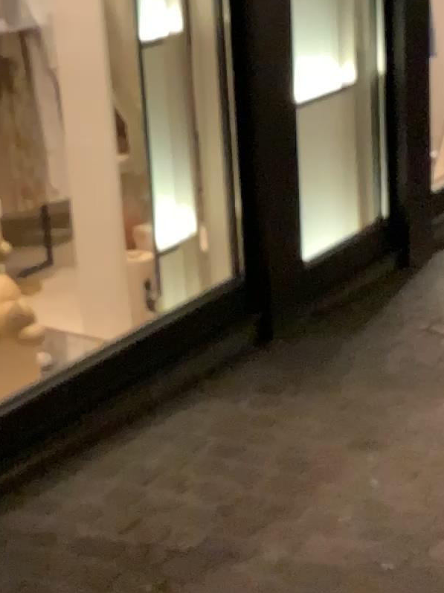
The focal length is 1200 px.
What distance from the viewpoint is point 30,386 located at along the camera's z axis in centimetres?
320

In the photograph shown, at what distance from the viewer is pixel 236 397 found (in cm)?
355

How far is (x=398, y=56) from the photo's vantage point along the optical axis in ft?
14.9

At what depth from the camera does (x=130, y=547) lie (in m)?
2.73

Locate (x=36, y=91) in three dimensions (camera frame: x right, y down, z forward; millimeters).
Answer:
(-764, -842, 4843)

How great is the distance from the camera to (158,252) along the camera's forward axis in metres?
4.18

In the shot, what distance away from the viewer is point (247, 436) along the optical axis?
130 inches

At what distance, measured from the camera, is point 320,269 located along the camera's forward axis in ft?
14.4

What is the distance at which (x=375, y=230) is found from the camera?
15.6ft

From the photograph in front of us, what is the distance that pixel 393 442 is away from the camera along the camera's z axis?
10.6ft
